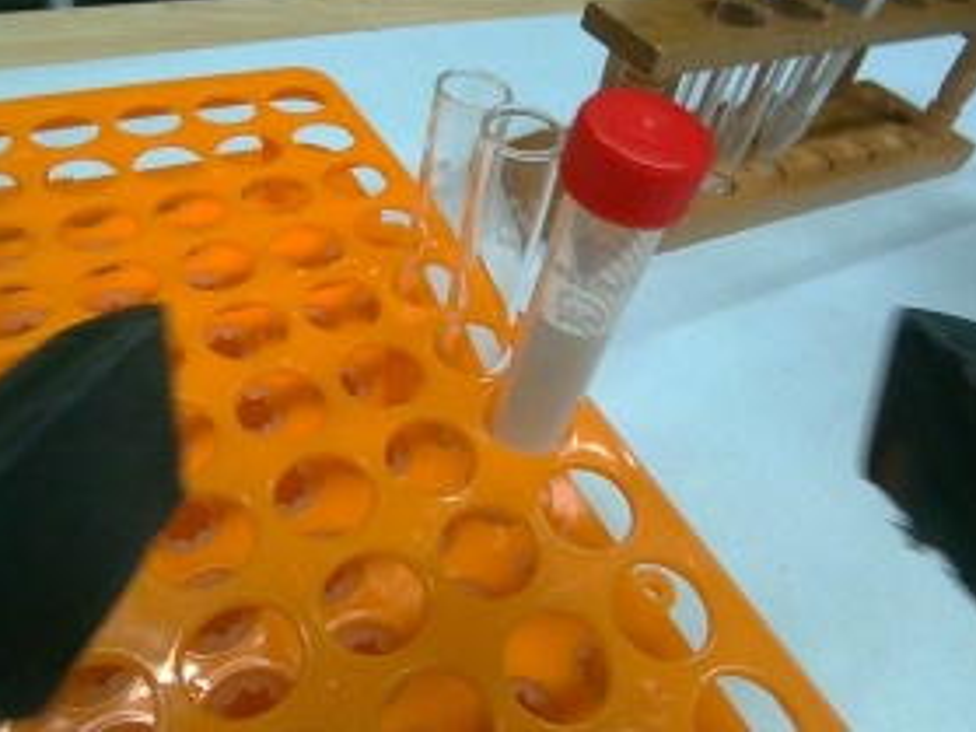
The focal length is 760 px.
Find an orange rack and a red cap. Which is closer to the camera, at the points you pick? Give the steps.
Orange rack: at (404, 579), depth ≈ 13.4 cm
Red cap: at (638, 148), depth ≈ 10.4 cm
Compare the depths: 10.4 < 13.4
Closer: red cap
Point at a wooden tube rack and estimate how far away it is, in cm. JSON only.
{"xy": [879, 145], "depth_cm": 35.0}
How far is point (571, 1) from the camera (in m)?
0.510
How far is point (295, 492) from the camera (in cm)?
14.7
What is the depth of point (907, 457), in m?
0.083
